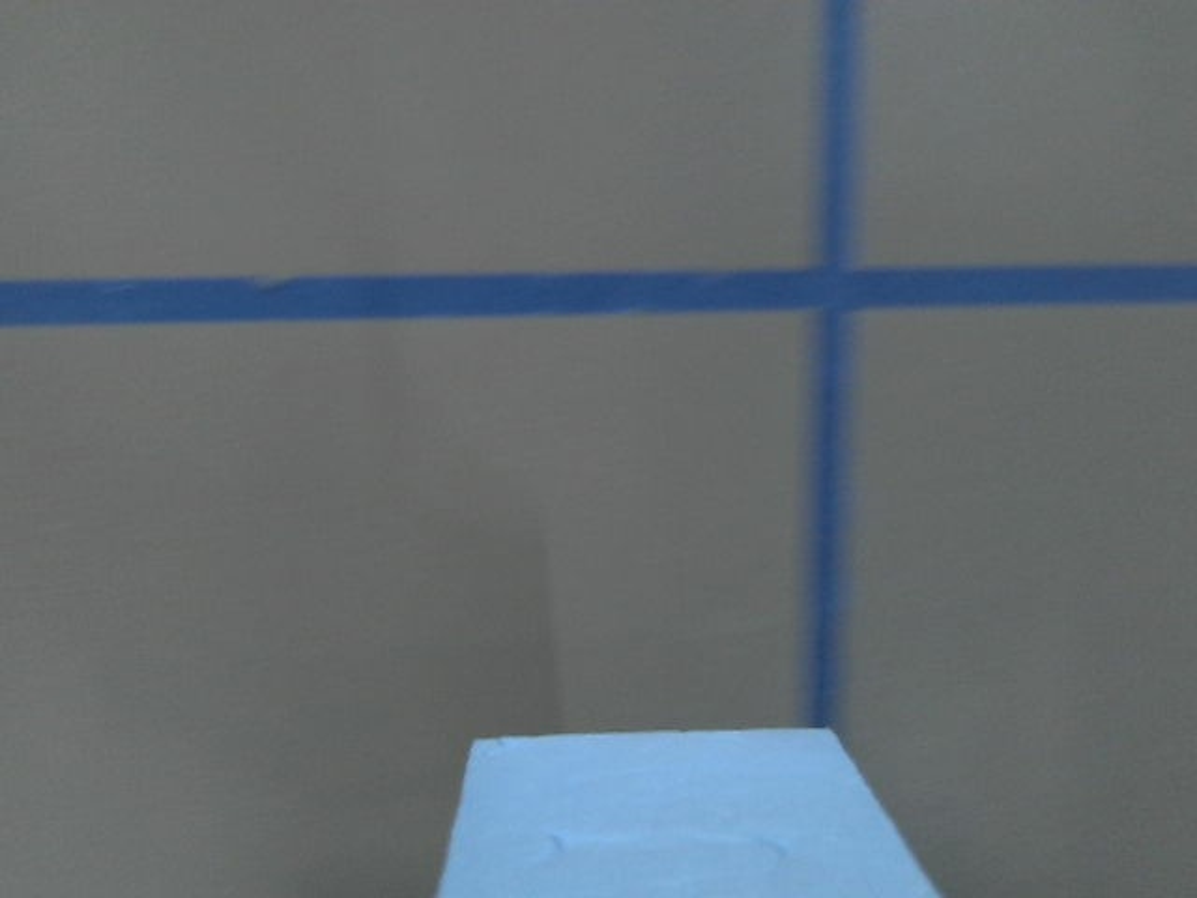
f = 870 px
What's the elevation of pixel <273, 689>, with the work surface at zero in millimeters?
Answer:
Roughly 0 mm
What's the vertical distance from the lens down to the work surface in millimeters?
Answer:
Roughly 228 mm
